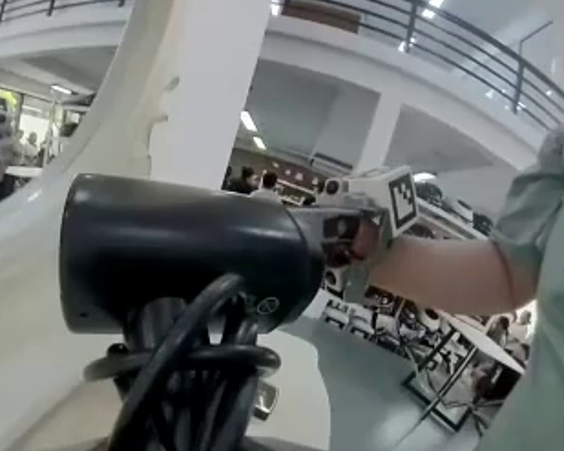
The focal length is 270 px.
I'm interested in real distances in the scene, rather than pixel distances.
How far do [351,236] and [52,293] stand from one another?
35.2 cm

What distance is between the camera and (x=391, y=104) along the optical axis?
295.5 centimetres

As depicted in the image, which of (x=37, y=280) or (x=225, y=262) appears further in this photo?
(x=37, y=280)

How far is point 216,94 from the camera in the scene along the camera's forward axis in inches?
27.99

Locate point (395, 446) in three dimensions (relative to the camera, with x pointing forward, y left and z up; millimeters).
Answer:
(1480, -845, -1295)

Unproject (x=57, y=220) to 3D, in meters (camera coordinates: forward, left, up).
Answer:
(0.221, 0.220, 0.019)

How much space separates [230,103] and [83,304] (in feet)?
3.108

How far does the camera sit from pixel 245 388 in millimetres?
82

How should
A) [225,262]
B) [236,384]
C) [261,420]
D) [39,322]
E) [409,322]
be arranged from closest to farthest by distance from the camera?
[236,384] → [225,262] → [39,322] → [261,420] → [409,322]

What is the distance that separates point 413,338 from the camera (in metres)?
3.264

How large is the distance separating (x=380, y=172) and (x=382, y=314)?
10.900 feet

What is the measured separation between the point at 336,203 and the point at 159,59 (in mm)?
293

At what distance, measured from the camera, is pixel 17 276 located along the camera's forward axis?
0.587ft

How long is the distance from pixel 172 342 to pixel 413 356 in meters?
3.735

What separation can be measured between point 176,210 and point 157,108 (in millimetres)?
355

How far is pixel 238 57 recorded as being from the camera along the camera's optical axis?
845mm

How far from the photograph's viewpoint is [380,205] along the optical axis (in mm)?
313

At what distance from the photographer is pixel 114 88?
0.315 m

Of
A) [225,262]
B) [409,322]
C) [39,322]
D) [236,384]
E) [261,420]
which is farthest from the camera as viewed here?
[409,322]

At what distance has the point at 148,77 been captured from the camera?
1.105ft

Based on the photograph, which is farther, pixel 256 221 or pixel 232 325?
pixel 256 221

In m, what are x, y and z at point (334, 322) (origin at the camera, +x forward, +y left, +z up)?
(3.261, -0.663, -1.091)

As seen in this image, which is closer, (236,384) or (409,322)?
(236,384)
